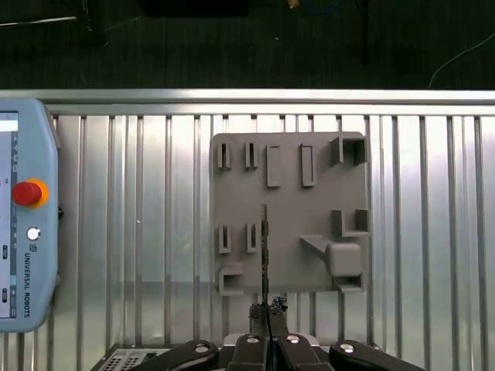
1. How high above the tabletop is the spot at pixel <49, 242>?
4.1cm.
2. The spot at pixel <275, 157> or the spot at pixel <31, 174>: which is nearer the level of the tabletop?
The spot at pixel <275, 157>.
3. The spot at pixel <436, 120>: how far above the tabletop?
0.0cm.
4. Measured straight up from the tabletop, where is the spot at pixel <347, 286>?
3.7cm.
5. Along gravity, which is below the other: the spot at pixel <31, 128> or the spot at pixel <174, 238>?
The spot at pixel <174, 238>.
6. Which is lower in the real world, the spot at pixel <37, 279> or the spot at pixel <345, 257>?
The spot at pixel <37, 279>.
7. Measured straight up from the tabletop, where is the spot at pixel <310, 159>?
1.6cm.
